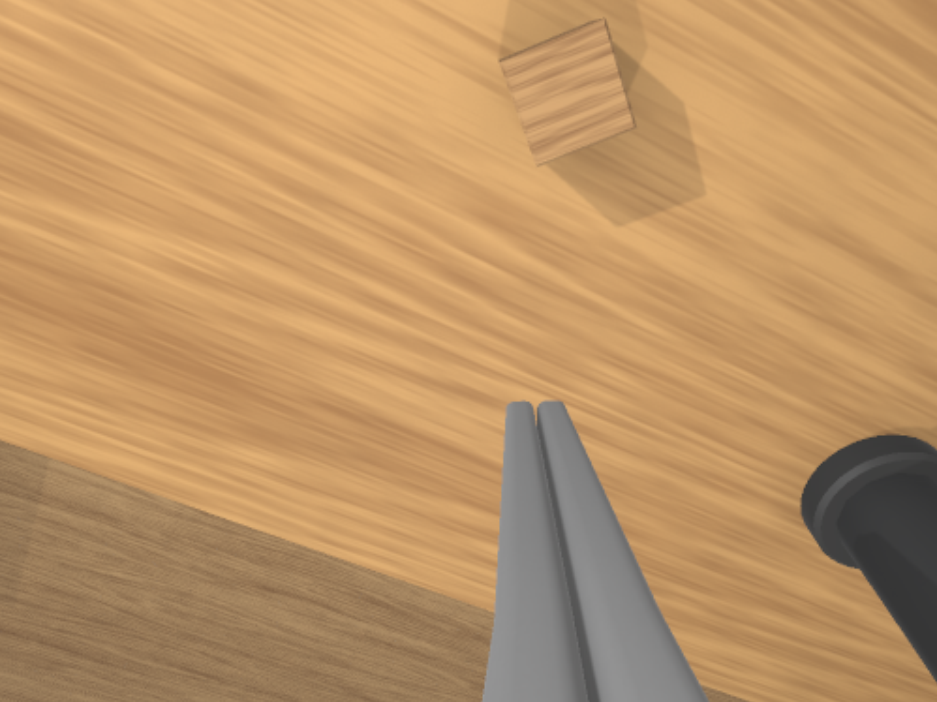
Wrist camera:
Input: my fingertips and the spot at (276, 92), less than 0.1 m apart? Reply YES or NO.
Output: NO
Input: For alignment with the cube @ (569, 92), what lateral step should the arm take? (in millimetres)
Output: right: 24 mm
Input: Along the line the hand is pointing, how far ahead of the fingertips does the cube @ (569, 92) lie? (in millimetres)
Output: approx. 143 mm
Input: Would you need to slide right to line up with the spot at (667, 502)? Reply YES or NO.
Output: YES
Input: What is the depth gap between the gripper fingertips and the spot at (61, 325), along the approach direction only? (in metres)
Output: approx. 0.197 m
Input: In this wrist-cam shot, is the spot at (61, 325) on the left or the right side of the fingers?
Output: left
